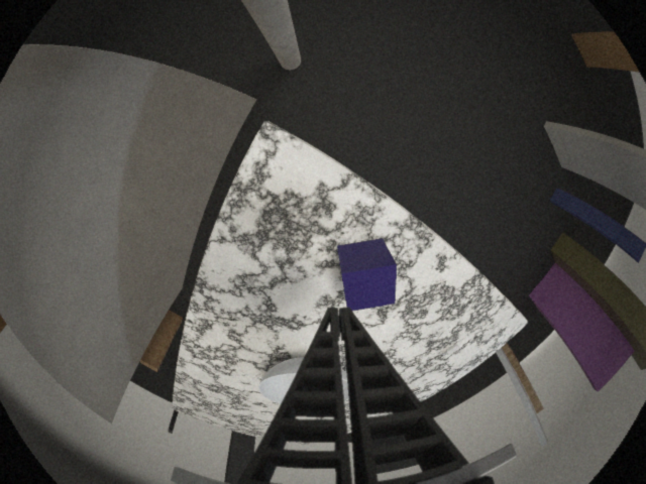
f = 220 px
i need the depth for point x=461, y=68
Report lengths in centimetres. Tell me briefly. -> About 71.6 cm.
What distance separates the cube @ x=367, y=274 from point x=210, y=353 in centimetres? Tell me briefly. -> Straight line: 38.7 cm.
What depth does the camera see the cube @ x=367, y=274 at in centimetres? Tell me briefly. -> About 22.4 cm from the camera.
